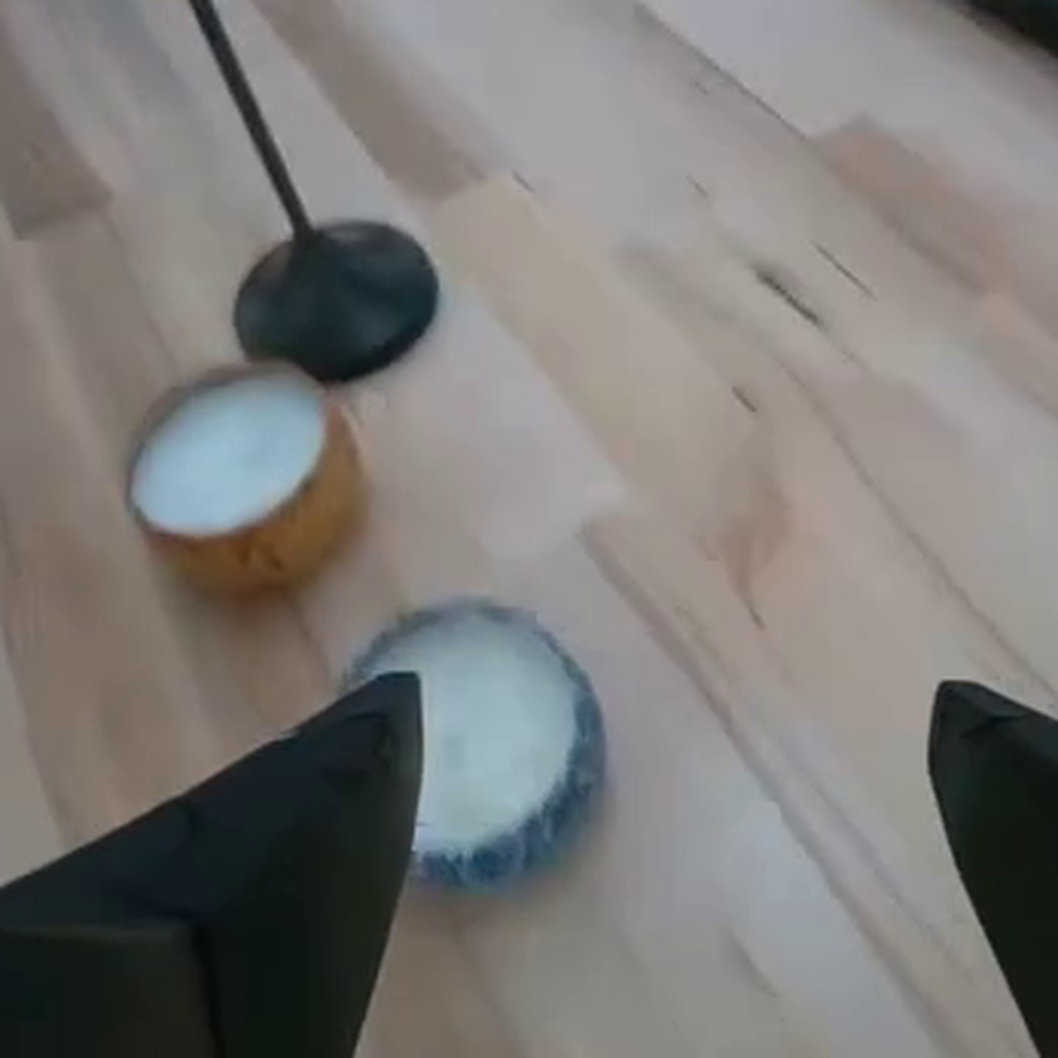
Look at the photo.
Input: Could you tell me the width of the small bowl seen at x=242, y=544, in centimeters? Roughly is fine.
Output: Best guess: 6 centimeters.
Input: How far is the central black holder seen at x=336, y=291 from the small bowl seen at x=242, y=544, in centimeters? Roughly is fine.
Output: About 10 centimeters.
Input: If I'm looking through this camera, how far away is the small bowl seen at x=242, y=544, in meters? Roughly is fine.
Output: The small bowl seen at x=242, y=544 sits about 0.25 meters away.
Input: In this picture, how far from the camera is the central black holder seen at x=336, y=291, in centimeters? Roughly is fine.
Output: Its depth is about 31 centimeters.
